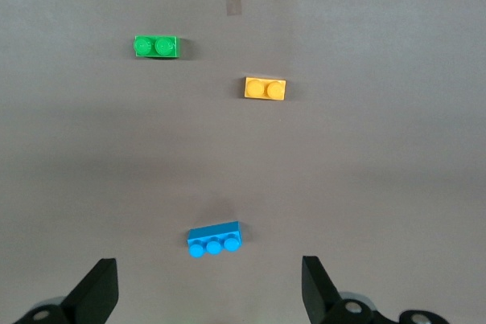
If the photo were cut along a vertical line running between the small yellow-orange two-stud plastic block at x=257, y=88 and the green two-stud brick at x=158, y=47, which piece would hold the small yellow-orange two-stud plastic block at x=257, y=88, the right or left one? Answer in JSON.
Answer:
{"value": "right"}
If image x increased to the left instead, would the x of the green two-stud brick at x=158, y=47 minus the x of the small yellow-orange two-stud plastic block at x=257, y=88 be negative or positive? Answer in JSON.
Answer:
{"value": "positive"}
